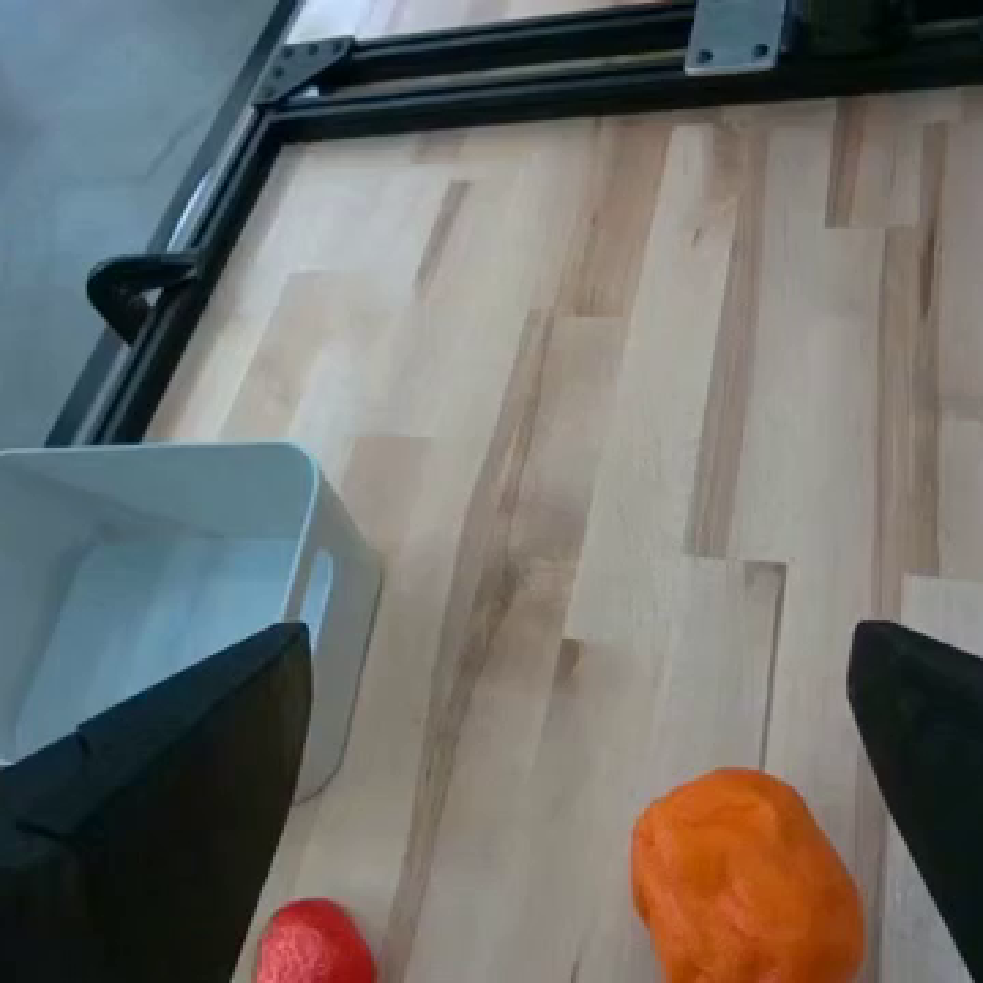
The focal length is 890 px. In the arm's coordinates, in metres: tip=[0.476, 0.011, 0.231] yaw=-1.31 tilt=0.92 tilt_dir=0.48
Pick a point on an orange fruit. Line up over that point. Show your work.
Orange fruit: at (744, 875)
Where the gripper would land: (719, 869)
Error right in the image ≈ 0.007 m
Error up in the image ≈ -0.002 m
Image right, in the arm's axes = (cos(yaw), sin(yaw)) = (cos(-1.31), sin(-1.31)) = (0.258, -0.966)
Image up, in the arm's axes = (-sin(yaw), cos(yaw)) = (0.966, 0.258)
Move = error right · image right + error up · image up = 0.007 · (0.258, -0.966) + (-0.002) · (0.966, 0.258) = (0.000, -0.007) m
New position = tip + move = (0.476, 0.011) + (0.000, -0.007) = (0.476, 0.004) m
Length of the move = √(0.000² + (-0.007)²) = 0.007 m
Lined up before the move (within 0.02 m)? 0.007 < 0.02, so yes
